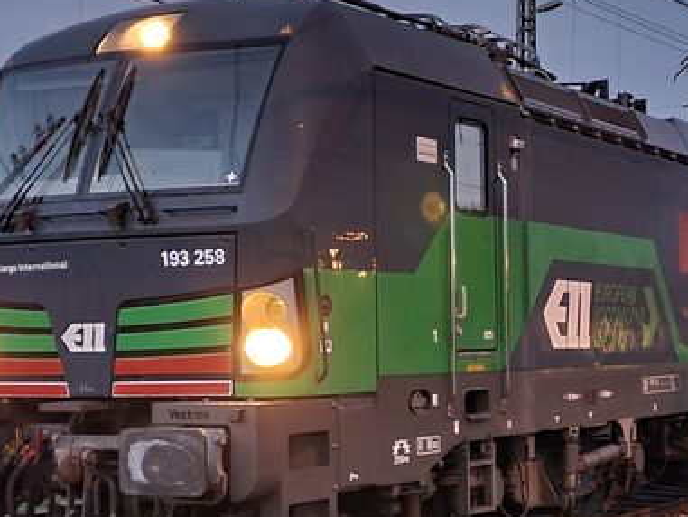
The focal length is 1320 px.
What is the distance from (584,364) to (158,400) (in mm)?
3948

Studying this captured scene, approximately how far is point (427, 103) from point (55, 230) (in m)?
2.39

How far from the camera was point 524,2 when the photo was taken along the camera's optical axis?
20005mm

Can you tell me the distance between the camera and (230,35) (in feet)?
24.8

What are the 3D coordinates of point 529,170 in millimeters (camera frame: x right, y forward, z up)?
(1306, 9253, 615)

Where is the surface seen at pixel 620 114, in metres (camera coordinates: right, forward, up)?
(2.32, 11.06, 1.21)

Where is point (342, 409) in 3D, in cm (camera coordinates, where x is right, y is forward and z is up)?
(-1, 723, -83)

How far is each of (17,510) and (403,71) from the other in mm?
3429

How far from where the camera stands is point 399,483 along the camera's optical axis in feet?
25.5

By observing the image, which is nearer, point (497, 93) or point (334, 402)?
point (334, 402)

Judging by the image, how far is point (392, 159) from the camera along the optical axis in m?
7.82

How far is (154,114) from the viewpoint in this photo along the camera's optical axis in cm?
756

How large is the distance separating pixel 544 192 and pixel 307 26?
269 cm

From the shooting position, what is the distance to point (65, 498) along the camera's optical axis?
24.5ft

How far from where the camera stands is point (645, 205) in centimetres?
1111

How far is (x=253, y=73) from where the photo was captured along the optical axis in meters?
7.41

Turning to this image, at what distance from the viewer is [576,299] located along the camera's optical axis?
9.86 meters

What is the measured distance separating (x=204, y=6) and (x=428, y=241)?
6.37ft

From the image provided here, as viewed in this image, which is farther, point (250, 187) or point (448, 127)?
point (448, 127)

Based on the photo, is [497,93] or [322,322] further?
[497,93]

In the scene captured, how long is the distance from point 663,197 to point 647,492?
4.02 meters
